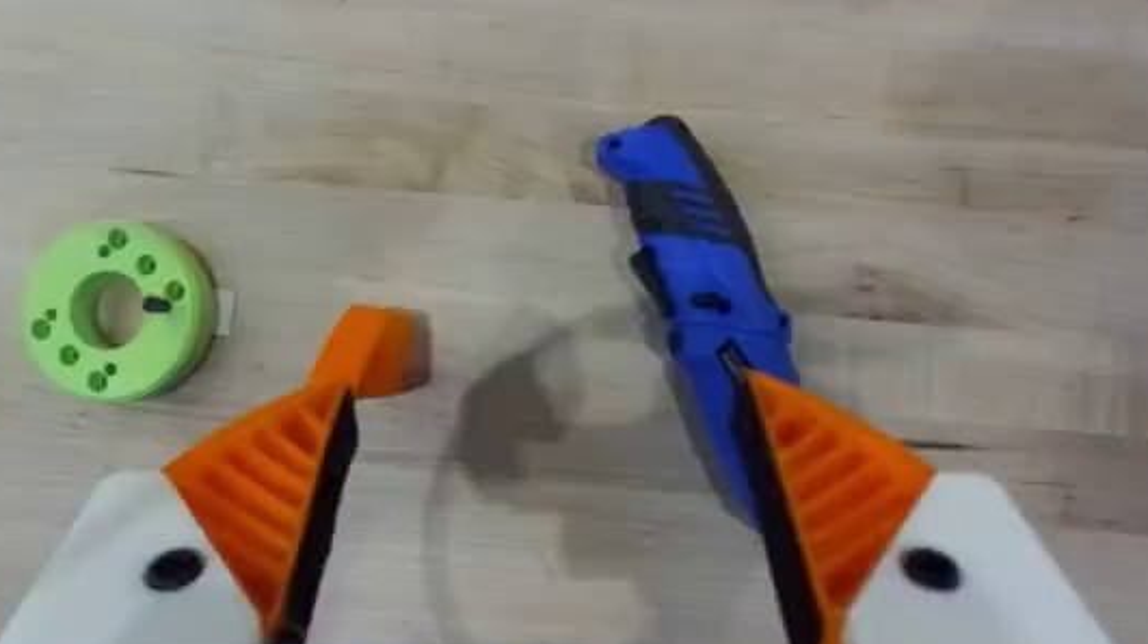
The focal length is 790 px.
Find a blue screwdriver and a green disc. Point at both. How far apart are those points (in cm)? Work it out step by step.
Blue screwdriver: pixel (697, 305), depth ≈ 35.2 cm
Green disc: pixel (117, 307), depth ≈ 39.8 cm
Difference in the image plane ≈ 28.2 cm
Depth difference = 39.8 − 35.2 = 4.6 cm
Straight-line distance = √(difference in the image plane² + depth difference²) = √(28.2² + 4.6²) = 28.6 cm
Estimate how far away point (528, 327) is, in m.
0.391
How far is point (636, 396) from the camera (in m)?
0.388
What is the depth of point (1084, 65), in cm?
38.1
